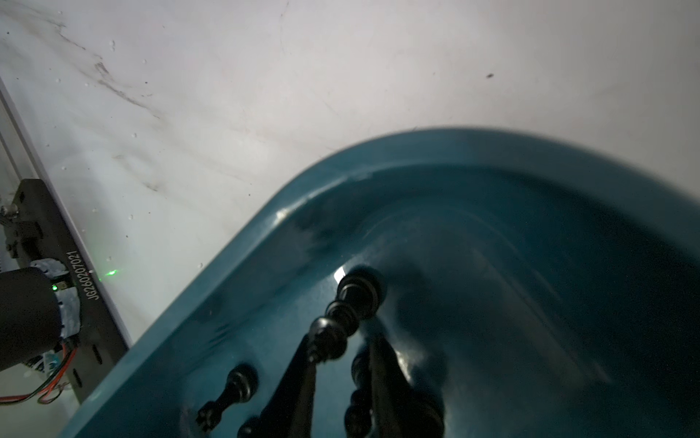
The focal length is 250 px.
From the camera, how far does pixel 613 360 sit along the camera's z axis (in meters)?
0.081

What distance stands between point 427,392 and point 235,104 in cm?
15.9

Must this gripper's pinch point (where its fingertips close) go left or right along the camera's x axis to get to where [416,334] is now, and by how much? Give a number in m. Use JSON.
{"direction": "right", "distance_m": 0.033}

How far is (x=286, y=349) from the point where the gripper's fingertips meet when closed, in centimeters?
4.8

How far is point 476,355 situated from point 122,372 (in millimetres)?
121

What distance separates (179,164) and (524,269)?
0.597 feet

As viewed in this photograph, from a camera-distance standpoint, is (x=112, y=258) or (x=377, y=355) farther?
(x=112, y=258)

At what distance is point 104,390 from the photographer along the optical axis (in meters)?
0.077

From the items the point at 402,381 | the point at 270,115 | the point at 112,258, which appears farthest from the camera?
the point at 112,258

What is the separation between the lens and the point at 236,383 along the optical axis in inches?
5.10

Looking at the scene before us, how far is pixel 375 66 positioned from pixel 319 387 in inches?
5.70

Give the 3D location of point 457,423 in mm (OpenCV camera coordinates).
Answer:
(48, 83, 101)

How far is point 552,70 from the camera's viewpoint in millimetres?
84

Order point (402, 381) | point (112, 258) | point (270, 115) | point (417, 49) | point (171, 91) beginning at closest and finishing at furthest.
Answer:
point (402, 381) < point (417, 49) < point (270, 115) < point (171, 91) < point (112, 258)

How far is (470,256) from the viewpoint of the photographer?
0.311ft

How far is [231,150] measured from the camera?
135mm

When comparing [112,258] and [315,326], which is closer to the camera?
[315,326]

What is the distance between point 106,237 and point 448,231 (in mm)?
235

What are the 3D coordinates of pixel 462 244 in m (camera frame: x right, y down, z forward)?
(0.047, 0.014, 0.095)

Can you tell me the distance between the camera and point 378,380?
7.1 cm

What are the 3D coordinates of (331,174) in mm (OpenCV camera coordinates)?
(-2, -6, 45)

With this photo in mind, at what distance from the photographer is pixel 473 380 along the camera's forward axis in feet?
0.320

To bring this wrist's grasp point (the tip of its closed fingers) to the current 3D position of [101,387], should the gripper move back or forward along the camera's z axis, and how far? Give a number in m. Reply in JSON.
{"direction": "back", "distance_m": 0.017}

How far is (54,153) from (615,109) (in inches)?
13.69

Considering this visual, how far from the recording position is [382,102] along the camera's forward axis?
0.104 meters

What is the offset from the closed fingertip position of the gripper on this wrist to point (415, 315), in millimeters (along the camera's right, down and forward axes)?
(33, -7, 10)

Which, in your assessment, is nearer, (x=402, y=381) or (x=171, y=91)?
(x=402, y=381)
